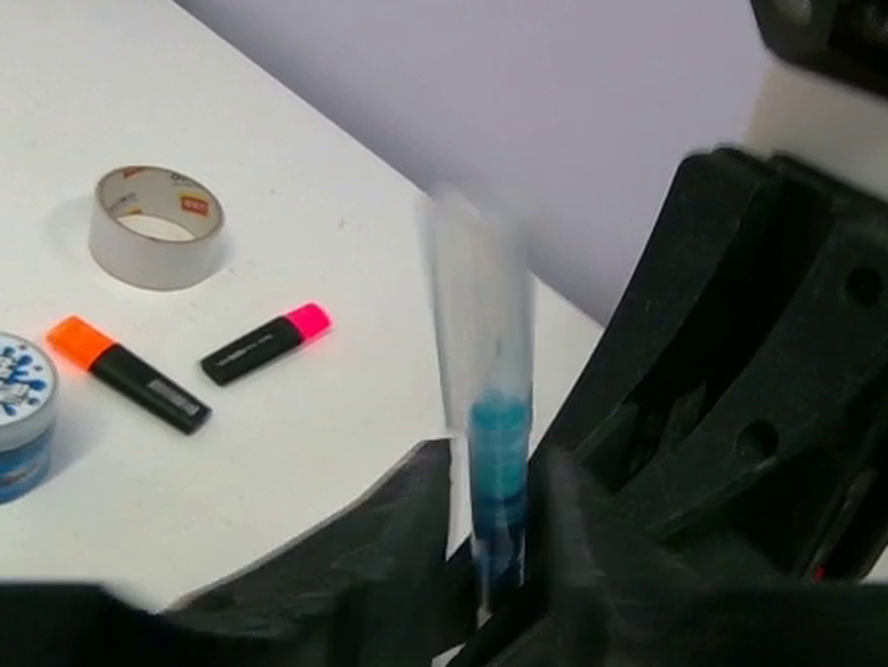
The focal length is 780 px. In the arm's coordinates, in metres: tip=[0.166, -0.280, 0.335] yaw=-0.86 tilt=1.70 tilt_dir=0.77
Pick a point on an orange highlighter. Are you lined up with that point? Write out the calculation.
Orange highlighter: at (89, 350)
Going straight down, the gripper lands: below the picture
Gap right in the picture ≈ -0.148 m
Gap up in the picture ≈ 0.266 m
Picture right, in the arm's axes = (cos(yaw), sin(yaw)) = (cos(-0.86), sin(-0.86)) = (0.652, -0.758)
Picture up, in the arm's axes = (-sin(yaw), cos(yaw)) = (0.758, 0.652)
Move = gap right * picture right + gap up * picture up = -0.148 * (0.652, -0.758) + 0.266 * (0.758, 0.652) = (0.105, 0.286) m
Goal = tip + move = (0.166, -0.280) + (0.105, 0.286) = (0.271, 0.006) m
Distance to move = sqrt(0.105^2 + 0.286^2) = 0.305 m
Lined up (within 0.02 m)? 0.305 >= 0.02, so no
